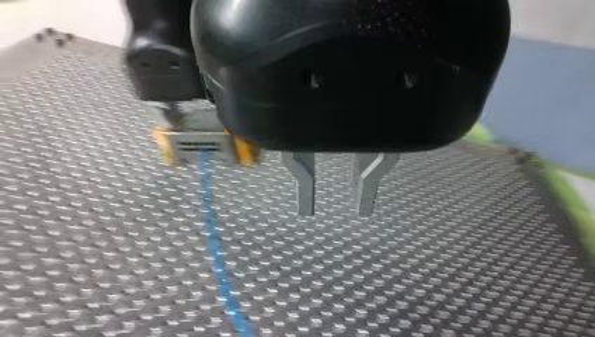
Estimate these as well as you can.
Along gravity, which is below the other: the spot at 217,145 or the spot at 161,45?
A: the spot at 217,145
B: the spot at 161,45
A
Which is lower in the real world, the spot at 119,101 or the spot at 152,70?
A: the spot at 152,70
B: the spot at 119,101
B
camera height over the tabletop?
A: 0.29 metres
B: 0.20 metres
A
